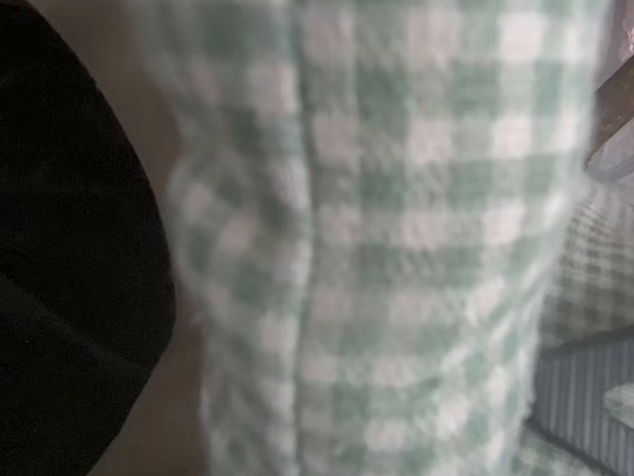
Which is closest to the camera between point (376, 112) and point (2, 209)?

Point (376, 112)

How far does the camera sit from point (628, 375) (m)?

Approximately 0.089 m

Calculate the distance from point (2, 209) to point (376, 112). Answer in m.

Approximately 0.349 m

What's the 3D distance point (439, 124) to point (628, 375) (m)?

Approximately 0.074 m

the camera and point (571, 471) less than 0.2 m apart? Return a boolean.

True

How far is point (488, 65) located from point (571, 471) (m)?

Approximately 0.090 m

